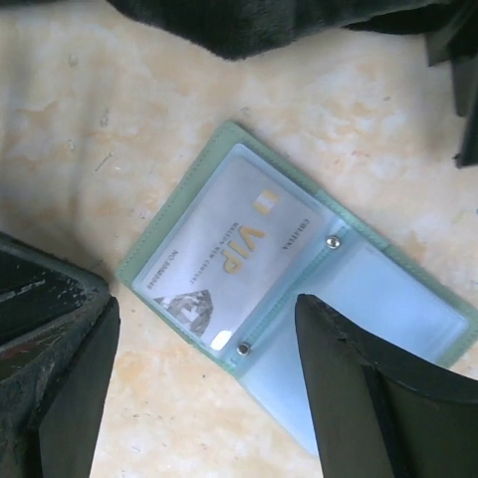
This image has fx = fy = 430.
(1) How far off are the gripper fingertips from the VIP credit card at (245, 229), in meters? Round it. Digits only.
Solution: 0.08
